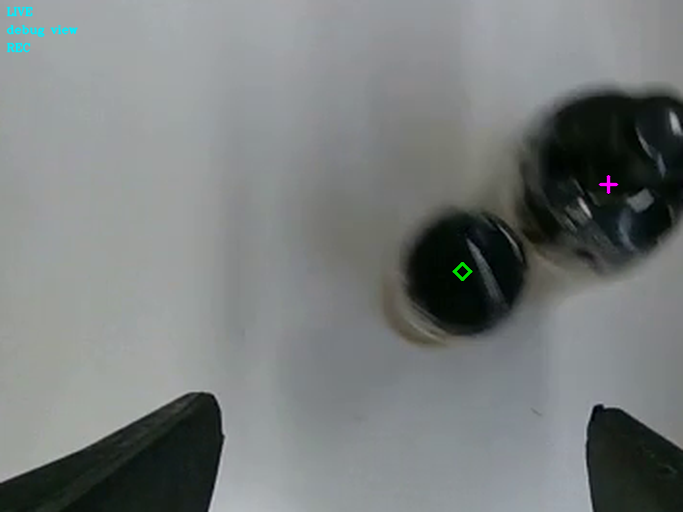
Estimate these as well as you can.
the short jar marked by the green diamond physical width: 1.6 in.
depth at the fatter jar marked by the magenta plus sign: 8.9 in.
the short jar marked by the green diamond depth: 9.2 in.
